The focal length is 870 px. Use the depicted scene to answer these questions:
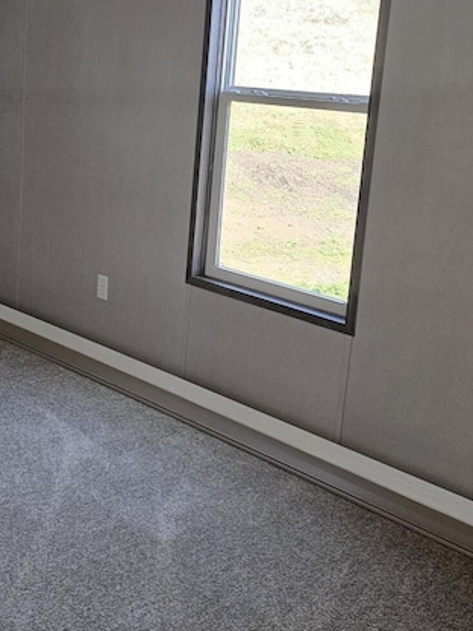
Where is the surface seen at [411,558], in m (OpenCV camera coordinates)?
(0.52, 0.73, 2.82)

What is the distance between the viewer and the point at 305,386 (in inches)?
137

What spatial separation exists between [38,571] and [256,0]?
228 centimetres

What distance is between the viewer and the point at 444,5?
284 cm

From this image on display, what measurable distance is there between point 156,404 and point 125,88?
56.0 inches

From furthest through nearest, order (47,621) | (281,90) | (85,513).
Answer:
(281,90) → (85,513) → (47,621)

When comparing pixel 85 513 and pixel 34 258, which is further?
pixel 34 258

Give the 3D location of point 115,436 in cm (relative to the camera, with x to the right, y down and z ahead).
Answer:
(-47, 46, 343)

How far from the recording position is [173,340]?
391 centimetres

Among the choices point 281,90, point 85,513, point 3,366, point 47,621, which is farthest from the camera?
point 3,366

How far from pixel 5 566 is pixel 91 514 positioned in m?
0.38

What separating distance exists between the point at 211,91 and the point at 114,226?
2.81 feet

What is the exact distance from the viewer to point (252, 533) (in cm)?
287

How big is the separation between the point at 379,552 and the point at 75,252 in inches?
85.2

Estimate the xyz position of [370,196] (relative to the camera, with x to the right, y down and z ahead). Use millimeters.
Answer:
(475, -428, 3139)

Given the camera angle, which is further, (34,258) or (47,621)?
(34,258)

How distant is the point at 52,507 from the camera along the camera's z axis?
2.91 meters

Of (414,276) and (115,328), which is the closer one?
(414,276)

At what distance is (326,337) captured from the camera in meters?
3.37

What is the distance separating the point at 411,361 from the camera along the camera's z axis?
315cm

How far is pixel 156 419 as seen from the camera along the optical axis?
11.8 ft

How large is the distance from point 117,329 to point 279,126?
131 centimetres

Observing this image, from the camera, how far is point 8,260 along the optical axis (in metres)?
4.67
